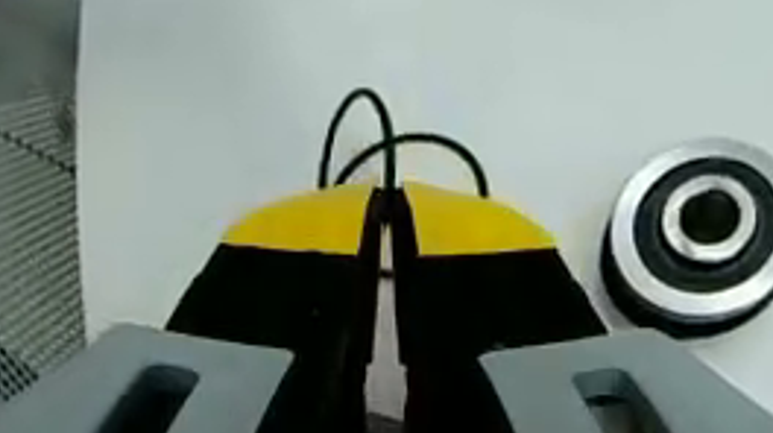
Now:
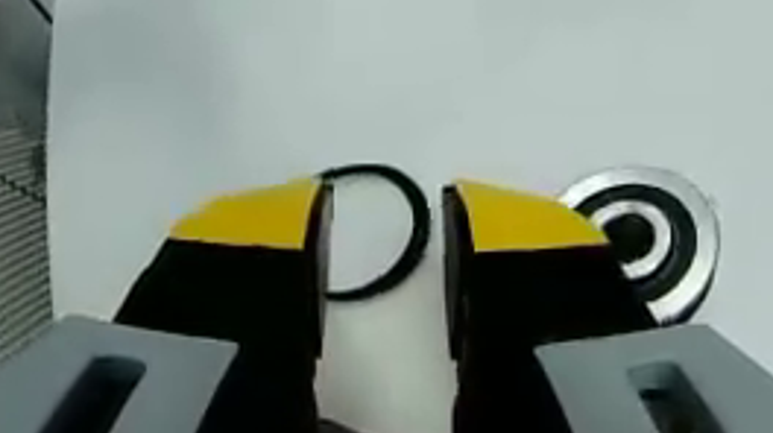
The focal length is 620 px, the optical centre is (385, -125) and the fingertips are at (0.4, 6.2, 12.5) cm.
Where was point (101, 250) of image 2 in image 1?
[128, 225]
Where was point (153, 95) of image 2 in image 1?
[189, 65]
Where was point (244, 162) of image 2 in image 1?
[289, 133]
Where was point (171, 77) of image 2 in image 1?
[207, 46]
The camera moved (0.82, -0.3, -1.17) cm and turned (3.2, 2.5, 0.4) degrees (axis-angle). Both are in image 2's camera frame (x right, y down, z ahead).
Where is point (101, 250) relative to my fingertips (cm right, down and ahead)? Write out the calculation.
Same point in image 1: (128, 225)
Lens distortion: too large to triangulate
Estimated depth: about 16.0 cm
Right of the camera: about -9.3 cm
Down from the camera: about 12.2 cm
Offset = (right, down, depth) - fingertips = (-9.3, 12.2, 16.0) - (0.4, 6.2, 12.5) = (-9.7, 6.0, 3.5) cm
Would the fingertips close on that exact spot? no
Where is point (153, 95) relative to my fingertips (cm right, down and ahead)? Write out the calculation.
Same point in image 1: (189, 65)
Lens distortion: too large to triangulate
Estimated depth: about 22.1 cm
Right of the camera: about -9.1 cm
Down from the camera: about 8.6 cm
Offset = (right, down, depth) - fingertips = (-9.1, 8.6, 22.1) - (0.4, 6.2, 12.5) = (-9.5, 2.4, 9.6) cm
Would the fingertips close on that exact spot? no
